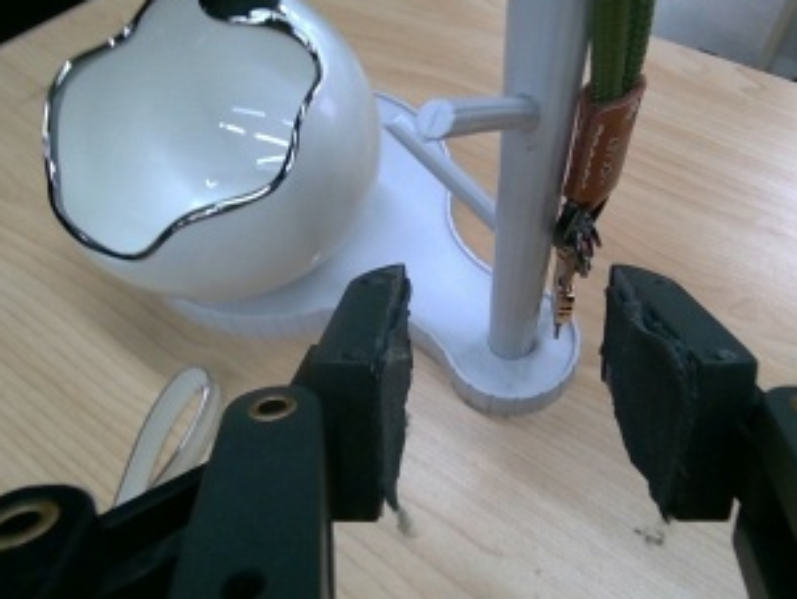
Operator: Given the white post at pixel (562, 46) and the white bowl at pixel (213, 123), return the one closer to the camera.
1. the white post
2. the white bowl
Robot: 1.
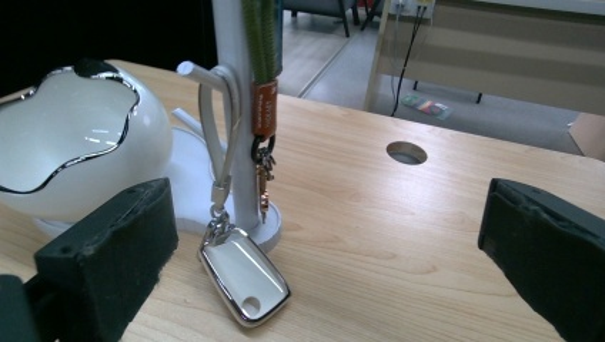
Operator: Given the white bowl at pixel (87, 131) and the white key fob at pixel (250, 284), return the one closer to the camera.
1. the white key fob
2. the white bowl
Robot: 1.
